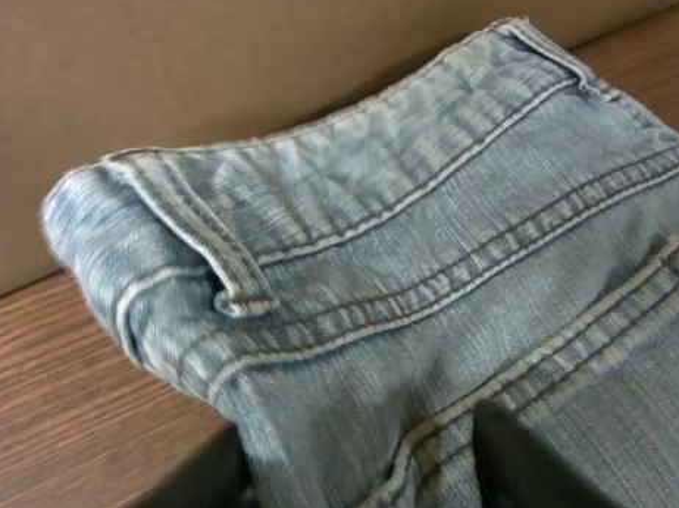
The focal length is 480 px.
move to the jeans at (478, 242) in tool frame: Right: 28 millimetres, up: 14 millimetres, forward: 57 millimetres
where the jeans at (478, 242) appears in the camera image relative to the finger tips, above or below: Above
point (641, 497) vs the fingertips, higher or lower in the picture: Lower
